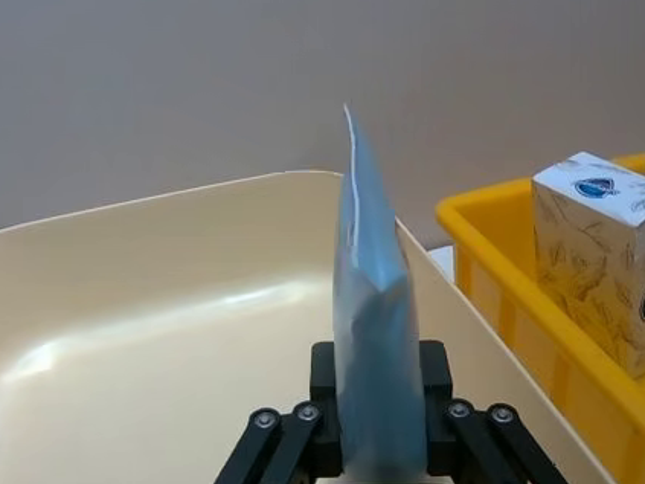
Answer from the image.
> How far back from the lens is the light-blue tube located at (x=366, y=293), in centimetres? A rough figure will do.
That's 13 centimetres.
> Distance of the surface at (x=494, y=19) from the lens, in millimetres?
Approximately 363 millimetres.
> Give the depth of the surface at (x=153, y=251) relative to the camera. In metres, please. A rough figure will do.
Somewhere near 0.37 metres.
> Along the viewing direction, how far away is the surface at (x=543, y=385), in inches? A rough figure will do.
Somewhere near 10 inches.
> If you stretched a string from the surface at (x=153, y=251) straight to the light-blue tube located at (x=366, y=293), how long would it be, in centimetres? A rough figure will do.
Roughly 26 centimetres.
